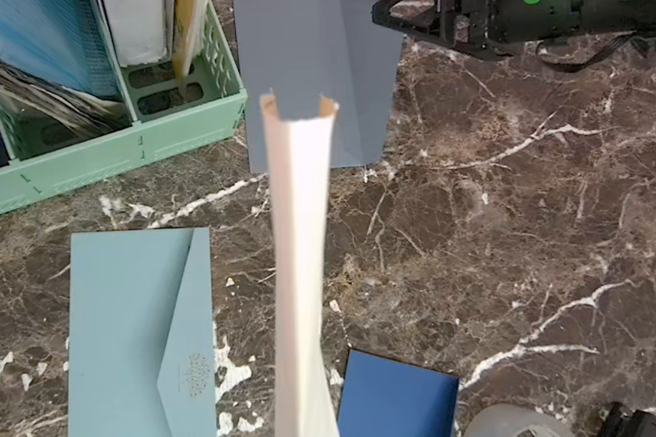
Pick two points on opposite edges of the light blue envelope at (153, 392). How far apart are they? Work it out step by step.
True span ≈ 10.8 cm
Edge pixels: (70, 395), (214, 390)
Apparent span = √((214 − 70)² + (395 − 390)²) = 144 px
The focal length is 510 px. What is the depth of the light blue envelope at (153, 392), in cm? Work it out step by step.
Depth = focal length × true span / apparent span = 510 × 10.8 / 144 = 38.2 cm
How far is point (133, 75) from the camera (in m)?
0.453
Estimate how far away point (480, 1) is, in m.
0.367
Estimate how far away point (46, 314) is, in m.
0.398
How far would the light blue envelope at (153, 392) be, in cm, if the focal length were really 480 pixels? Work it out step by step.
Depth = focal length × true span / apparent span = 480 × 10.8 / 144 = 36.0 cm
